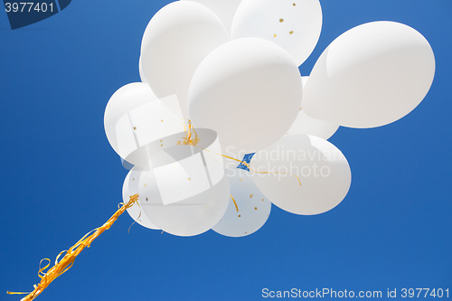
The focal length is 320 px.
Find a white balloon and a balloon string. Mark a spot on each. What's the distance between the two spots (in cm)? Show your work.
White balloon: at (371, 76), depth ≈ 71.0 cm
Balloon string: at (71, 254), depth ≈ 73.9 cm
Offset in the image plane ≈ 78.5 cm
Depth offset = 73.9 - 71.0 = 2.9 cm
Straight-line distance = √(offset in the image plane² + depth offset²) = √(78.5² + 2.9²) = 78.6 cm
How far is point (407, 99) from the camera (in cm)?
73.2
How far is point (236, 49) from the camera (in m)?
0.695
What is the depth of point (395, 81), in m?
0.704
